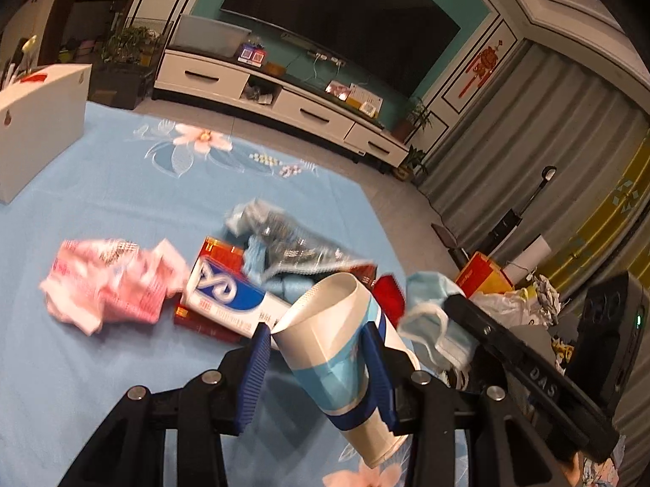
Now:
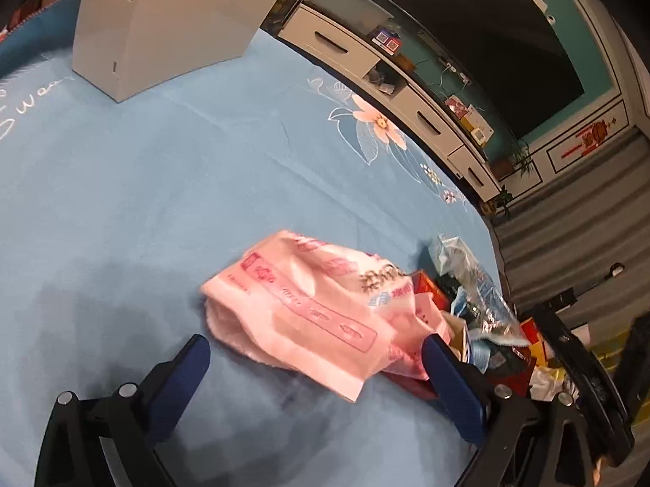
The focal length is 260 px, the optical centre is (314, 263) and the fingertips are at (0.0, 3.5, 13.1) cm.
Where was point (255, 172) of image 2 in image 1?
[79, 216]
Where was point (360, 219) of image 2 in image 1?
[160, 219]
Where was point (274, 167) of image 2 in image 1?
[91, 209]
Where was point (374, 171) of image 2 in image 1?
[184, 180]
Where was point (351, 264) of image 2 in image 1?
[94, 250]
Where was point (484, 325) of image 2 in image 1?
[282, 261]
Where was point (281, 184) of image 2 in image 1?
[95, 218]
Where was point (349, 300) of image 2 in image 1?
[96, 274]
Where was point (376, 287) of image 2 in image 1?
[114, 261]
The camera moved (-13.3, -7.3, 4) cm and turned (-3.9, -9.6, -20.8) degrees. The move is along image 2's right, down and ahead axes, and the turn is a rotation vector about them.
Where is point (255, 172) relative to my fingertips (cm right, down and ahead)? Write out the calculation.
In image 1: (79, 216)
Lens distortion: too large to triangulate
Depth ≈ 17.1 cm
Right of the camera ≈ -4.2 cm
Down from the camera ≈ -6.4 cm
From the fingertips = (right, down, depth) - fingertips = (-4.2, -6.4, 17.1) - (0.0, 3.5, 13.1) = (-4.2, -9.9, 4.0) cm
Would the fingertips close on that exact spot? no
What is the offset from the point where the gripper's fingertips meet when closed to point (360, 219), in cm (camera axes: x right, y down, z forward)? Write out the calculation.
In image 1: (160, 219)
Lens distortion: too large to triangulate
Depth ≈ 21.7 cm
Right of the camera = (x - centre x) * depth / focal length = (360 - 314) * 21.7 / 260 = 3.8 cm
Down from the camera = (y - centre y) * depth / focal length = (219 - 263) * 21.7 / 260 = -3.7 cm
From the fingertips = (right, down, depth) - fingertips = (3.8, -3.7, 21.7) - (0.0, 3.5, 13.1) = (3.8, -7.2, 8.6) cm
Would the fingertips close on that exact spot? no
